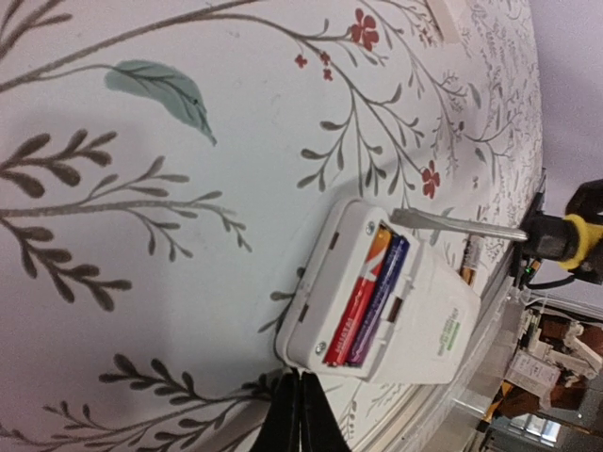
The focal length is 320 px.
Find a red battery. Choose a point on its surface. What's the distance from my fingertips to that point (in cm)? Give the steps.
Where the fingertips would meet: at (300, 384), depth ≈ 9.4 cm
Red battery: at (346, 331), depth ≈ 8.7 cm
Forward = object depth - fingertip depth = 8.7 - 9.4 = -0.7 cm
Right of the fingertips ≈ 1.3 cm
Down from the fingertips ≈ -2.0 cm
Distance = sqrt(forward^2 + right^2 + down^2) = sqrt((-0.7)^2 + 1.3^2 + (-2.0)^2) = 2.5 cm
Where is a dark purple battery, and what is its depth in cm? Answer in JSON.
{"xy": [399, 247], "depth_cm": 9.7}
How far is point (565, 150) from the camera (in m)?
0.437
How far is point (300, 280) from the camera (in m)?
0.091
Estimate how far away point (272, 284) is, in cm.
8.5
